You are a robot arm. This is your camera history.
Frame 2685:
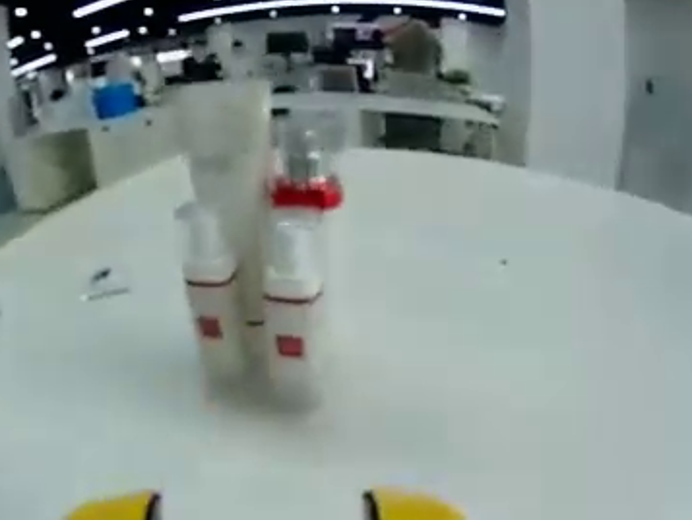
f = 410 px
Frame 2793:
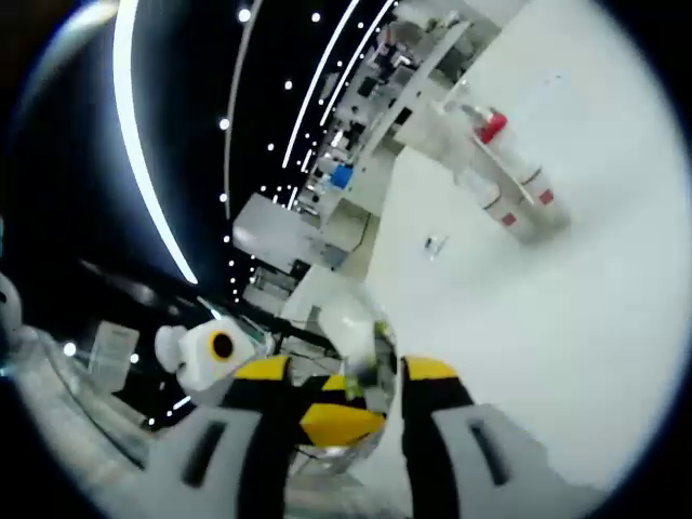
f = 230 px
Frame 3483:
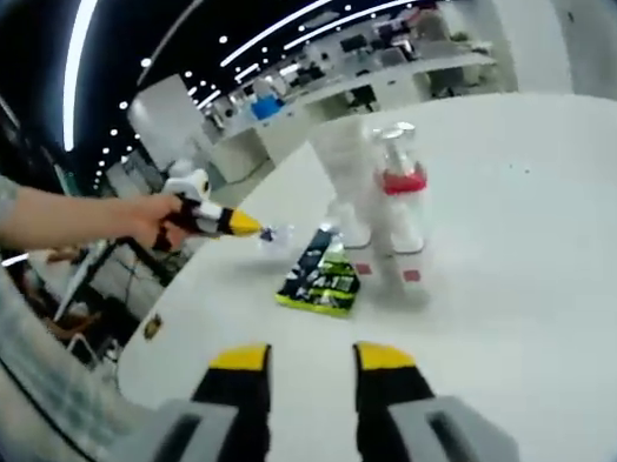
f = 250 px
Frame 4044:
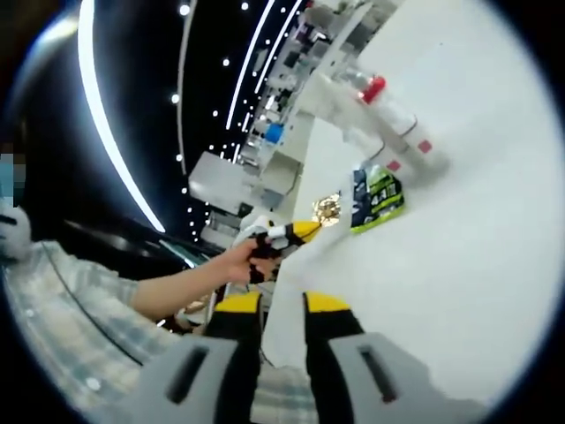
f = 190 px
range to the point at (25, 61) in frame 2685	350 cm
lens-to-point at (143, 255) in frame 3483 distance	72 cm
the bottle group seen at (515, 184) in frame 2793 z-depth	16 cm
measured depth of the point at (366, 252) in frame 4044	26 cm
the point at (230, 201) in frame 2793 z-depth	406 cm
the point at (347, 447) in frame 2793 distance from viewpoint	9 cm
